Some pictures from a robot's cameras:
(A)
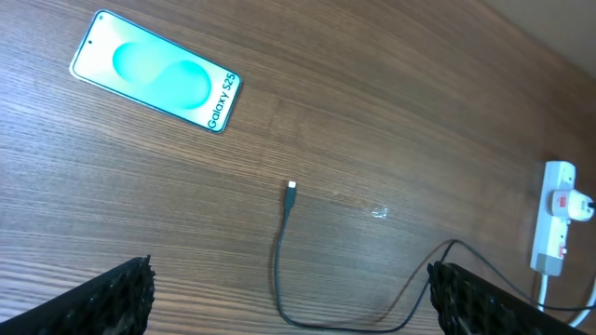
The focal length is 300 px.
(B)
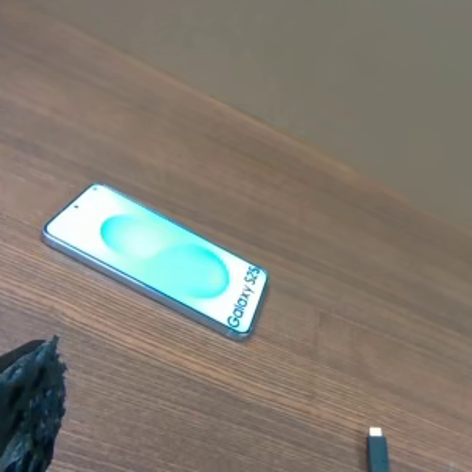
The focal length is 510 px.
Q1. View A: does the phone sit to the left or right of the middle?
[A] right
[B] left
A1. B

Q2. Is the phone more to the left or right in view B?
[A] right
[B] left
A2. B

